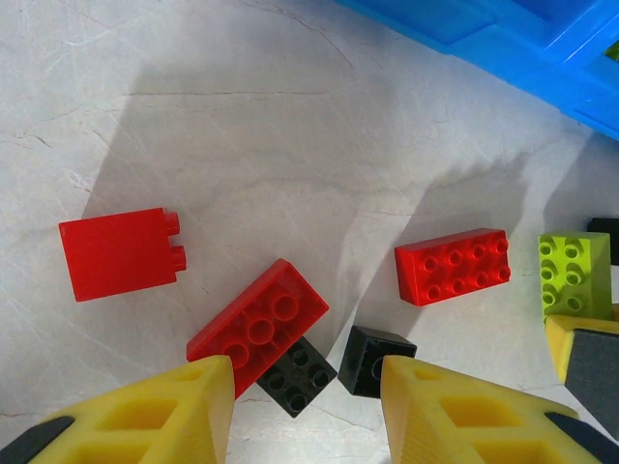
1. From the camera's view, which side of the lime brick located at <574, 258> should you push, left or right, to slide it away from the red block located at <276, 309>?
left
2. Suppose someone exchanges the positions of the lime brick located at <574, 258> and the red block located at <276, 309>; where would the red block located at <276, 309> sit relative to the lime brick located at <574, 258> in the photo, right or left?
right
